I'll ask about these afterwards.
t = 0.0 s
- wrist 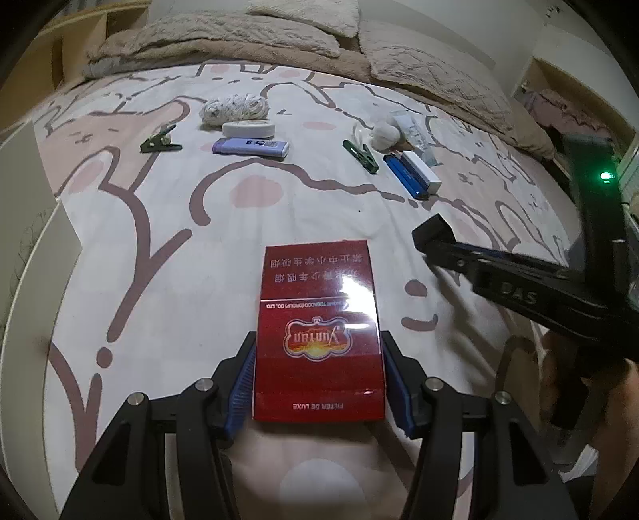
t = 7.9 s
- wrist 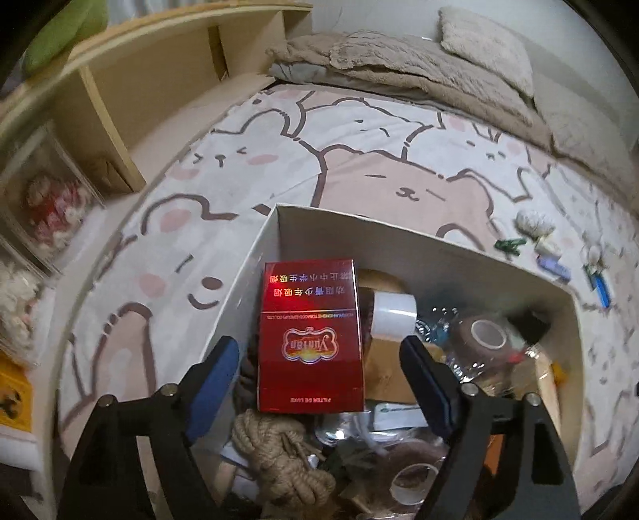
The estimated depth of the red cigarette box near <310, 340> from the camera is 0.125 m.
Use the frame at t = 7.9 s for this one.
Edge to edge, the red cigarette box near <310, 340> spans 0.055 m.
